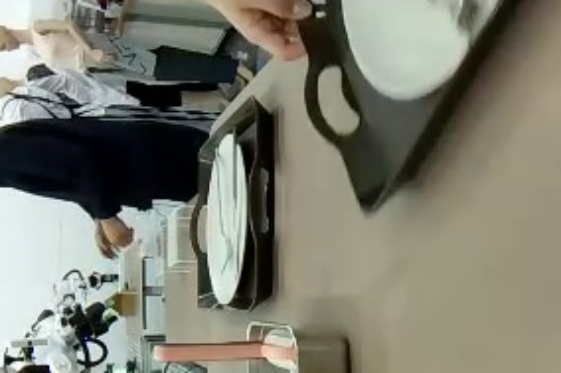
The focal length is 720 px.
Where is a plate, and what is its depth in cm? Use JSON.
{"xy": [228, 269], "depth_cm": 107.9}
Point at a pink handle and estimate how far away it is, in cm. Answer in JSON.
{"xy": [234, 348], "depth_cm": 71.0}
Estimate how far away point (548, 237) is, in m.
0.406
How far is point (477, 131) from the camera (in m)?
0.482
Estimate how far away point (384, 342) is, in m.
0.606
